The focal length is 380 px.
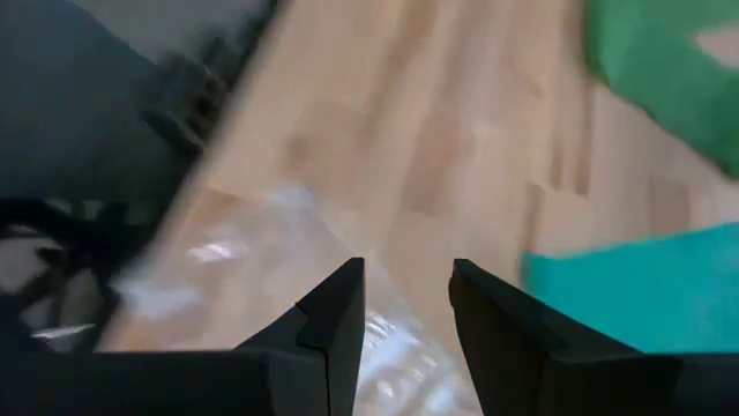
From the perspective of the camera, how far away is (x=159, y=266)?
0.236m

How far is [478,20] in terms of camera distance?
0.326 meters

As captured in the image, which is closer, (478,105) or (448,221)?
(448,221)

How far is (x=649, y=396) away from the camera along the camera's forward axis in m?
0.039

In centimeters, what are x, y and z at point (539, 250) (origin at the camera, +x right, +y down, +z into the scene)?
(11.0, 2.8, 25.1)

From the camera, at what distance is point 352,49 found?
30.8 cm

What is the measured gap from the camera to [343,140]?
0.276m

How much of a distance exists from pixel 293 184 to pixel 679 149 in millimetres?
293

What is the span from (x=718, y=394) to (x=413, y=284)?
20.6 cm

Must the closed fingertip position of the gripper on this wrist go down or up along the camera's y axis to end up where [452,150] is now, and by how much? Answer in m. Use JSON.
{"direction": "up", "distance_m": 0.061}

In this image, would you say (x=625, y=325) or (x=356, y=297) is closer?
(x=356, y=297)

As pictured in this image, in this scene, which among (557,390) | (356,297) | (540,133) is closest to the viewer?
(557,390)

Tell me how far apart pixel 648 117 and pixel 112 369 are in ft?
1.198

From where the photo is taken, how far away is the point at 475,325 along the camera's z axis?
8.6 centimetres

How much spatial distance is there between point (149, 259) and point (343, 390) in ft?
0.702

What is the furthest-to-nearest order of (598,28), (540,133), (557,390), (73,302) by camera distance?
(598,28) > (540,133) > (73,302) > (557,390)

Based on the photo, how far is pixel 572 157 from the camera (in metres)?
0.279

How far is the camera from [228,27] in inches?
12.16

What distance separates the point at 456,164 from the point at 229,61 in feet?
0.645

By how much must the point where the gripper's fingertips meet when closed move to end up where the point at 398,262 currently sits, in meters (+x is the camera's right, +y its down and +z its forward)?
(0.004, 0.017, 0.135)

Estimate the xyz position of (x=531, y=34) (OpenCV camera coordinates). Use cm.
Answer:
(13.4, -15.1, 32.2)

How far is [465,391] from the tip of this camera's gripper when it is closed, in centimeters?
14.6

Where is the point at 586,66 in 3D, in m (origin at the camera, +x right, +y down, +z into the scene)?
(0.176, -0.119, 0.311)

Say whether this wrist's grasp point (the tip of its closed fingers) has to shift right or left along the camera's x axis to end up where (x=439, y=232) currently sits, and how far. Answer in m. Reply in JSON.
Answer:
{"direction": "right", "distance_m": 0.032}

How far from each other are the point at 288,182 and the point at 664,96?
30.7cm

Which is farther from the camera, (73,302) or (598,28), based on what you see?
(598,28)

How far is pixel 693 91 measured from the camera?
30.4 cm
